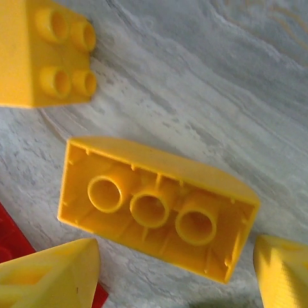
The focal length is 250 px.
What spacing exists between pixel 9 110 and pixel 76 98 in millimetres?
43

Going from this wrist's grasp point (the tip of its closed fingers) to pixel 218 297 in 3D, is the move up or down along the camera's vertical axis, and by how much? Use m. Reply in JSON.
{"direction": "down", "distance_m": 0.028}

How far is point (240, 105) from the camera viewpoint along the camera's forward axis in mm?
87

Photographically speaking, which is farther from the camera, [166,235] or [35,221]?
[35,221]

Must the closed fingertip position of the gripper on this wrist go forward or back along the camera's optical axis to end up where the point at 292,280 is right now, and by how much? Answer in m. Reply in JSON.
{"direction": "back", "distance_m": 0.030}

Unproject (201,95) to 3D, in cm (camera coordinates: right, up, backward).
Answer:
(1.7, 2.1, -9.1)

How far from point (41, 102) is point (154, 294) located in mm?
98

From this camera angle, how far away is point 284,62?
80 mm

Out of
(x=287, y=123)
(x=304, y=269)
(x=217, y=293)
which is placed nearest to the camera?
(x=304, y=269)

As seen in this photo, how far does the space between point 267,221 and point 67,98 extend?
0.287 ft

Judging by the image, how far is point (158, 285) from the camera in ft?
0.38

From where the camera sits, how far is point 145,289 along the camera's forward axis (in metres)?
0.12

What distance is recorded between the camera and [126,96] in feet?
0.33

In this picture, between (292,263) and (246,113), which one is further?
(246,113)

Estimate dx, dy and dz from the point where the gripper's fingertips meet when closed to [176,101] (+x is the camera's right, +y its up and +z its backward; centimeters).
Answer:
(0.0, 5.5, -0.1)

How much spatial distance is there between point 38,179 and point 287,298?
0.11m

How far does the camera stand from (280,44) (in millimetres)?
79

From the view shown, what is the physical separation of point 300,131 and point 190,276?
0.08 metres

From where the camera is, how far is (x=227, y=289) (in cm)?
10.6

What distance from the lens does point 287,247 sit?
0.250 ft

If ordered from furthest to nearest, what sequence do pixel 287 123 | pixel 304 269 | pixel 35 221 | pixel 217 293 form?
pixel 35 221
pixel 217 293
pixel 287 123
pixel 304 269

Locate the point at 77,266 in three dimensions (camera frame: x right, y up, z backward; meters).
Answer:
(-0.023, -0.034, -0.077)

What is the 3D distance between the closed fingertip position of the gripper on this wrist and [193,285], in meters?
0.03

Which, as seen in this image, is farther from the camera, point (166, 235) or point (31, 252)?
point (31, 252)

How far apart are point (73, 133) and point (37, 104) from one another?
0.110 feet

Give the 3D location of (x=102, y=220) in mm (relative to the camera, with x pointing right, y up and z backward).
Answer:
(-18, -24, -91)

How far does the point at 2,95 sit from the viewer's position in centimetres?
7.7
